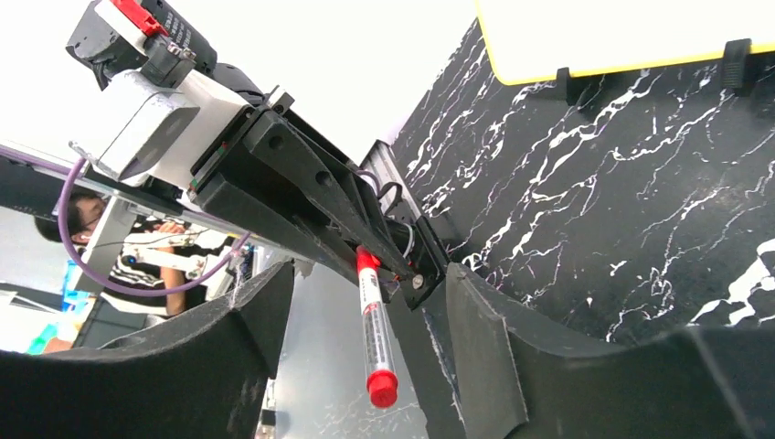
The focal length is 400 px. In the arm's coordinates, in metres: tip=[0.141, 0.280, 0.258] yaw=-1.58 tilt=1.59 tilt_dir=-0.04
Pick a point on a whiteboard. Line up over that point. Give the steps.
Whiteboard: pixel (599, 37)
Going straight down, the gripper lands at: (674, 392)
Offset right in the image ≈ 0.096 m (measured parallel to the ground, though from here the point appears left of the landing spot)
Offset up in the image ≈ 0.269 m
Image right, in the arm's axes = (cos(yaw), sin(yaw)) = (cos(-1.58), sin(-1.58)) = (-0.009, -1.000)
Image up, in the arm's axes = (-sin(yaw), cos(yaw)) = (1.000, -0.009)
Move = offset right × image right + offset up × image up = 0.096 × (-0.009, -1.000) + 0.269 × (1.000, -0.009) = (0.268, -0.098) m
Target = tip + move = (0.141, 0.280) + (0.268, -0.098) = (0.409, 0.182) m
Length of the move = √(0.268² + (-0.098)²) = 0.285 m
Already lined up (within 0.02 m)? 0.285 ≥ 0.02, so no
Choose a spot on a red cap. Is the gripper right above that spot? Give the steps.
Red cap: pixel (383, 381)
Going straight down, the gripper lands at: (674, 392)
Offset right in the image ≈ -0.005 m
Offset up in the image ≈ -0.038 m (measured parallel to the ground, though from here the point appears above the landing spot)
Image right, in the arm's axes = (cos(yaw), sin(yaw)) = (cos(-1.58), sin(-1.58)) = (-0.009, -1.000)
Image up, in the arm's axes = (-sin(yaw), cos(yaw)) = (1.000, -0.009)
Move = offset right × image right + offset up × image up = -0.005 × (-0.009, -1.000) + (-0.038) × (1.000, -0.009) = (-0.038, 0.005) m
Target = tip + move = (0.141, 0.280) + (-0.038, 0.005) = (0.103, 0.285) m
Length of the move = √((-0.038)² + 0.005²) = 0.038 m
Lined up (within 0.02 m)? 0.038 ≥ 0.02, so no
